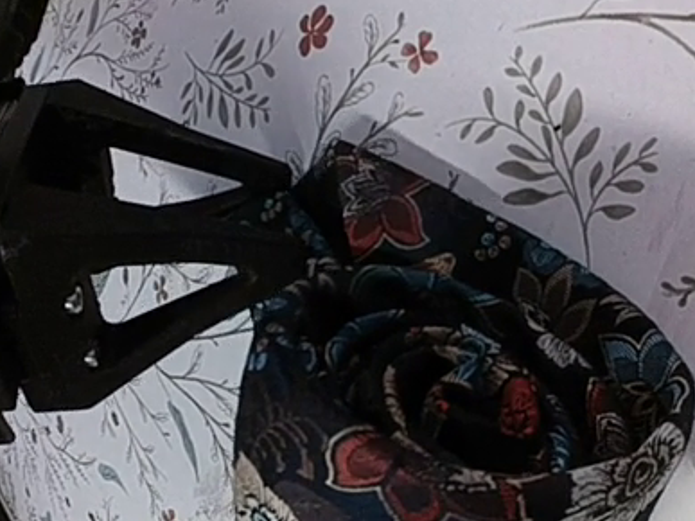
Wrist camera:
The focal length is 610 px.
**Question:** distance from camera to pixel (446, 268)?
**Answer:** 147mm

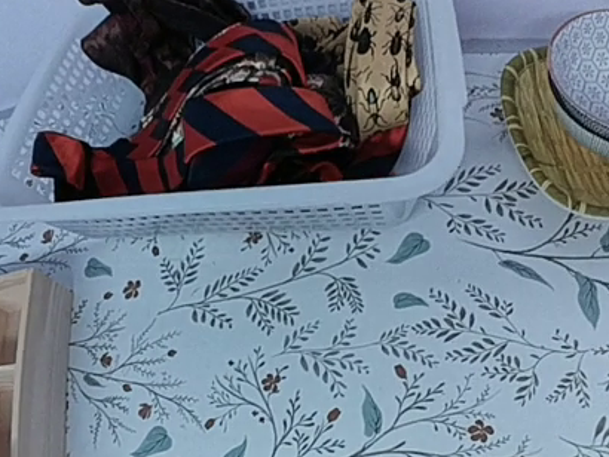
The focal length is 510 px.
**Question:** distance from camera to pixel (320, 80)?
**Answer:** 351mm

